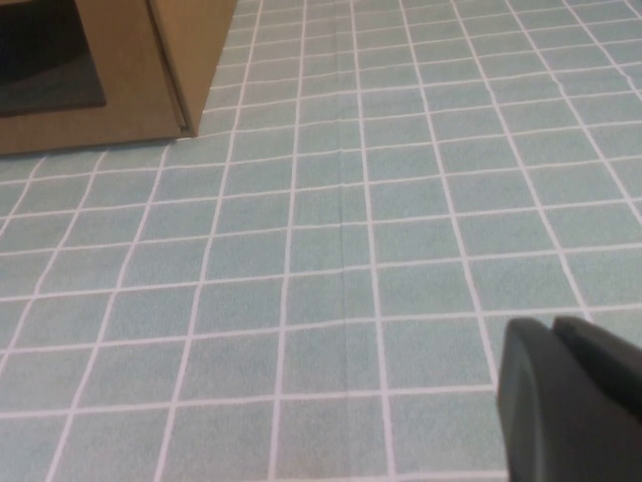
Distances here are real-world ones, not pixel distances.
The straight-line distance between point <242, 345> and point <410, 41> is 0.367m.
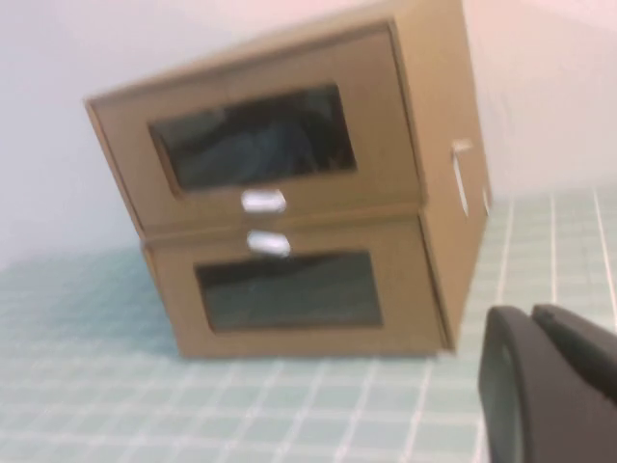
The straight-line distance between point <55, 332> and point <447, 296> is 0.551m.
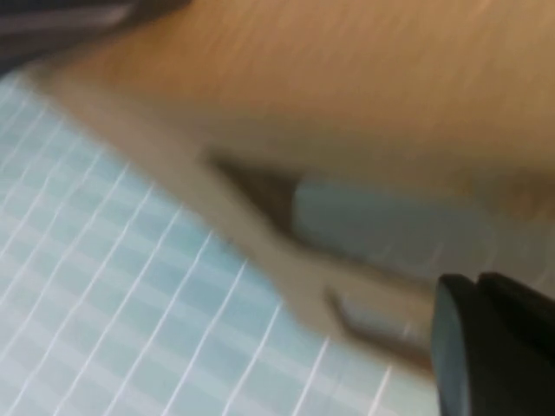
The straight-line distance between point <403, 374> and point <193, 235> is 0.231m.
